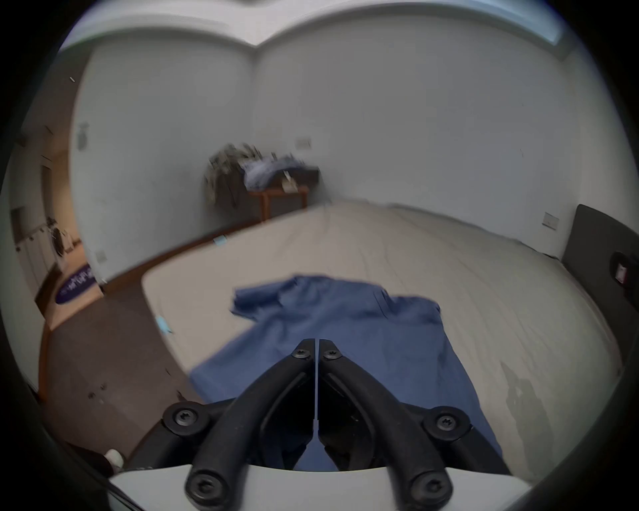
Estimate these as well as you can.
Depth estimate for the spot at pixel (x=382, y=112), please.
109.5 centimeters
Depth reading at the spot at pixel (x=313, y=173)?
150.2 centimeters
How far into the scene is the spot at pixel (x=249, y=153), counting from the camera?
149.7 centimeters
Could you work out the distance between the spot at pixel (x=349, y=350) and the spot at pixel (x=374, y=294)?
14.7 centimeters
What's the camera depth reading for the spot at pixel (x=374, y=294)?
39.6 centimeters
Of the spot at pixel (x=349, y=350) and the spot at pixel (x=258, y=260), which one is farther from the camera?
the spot at pixel (x=258, y=260)
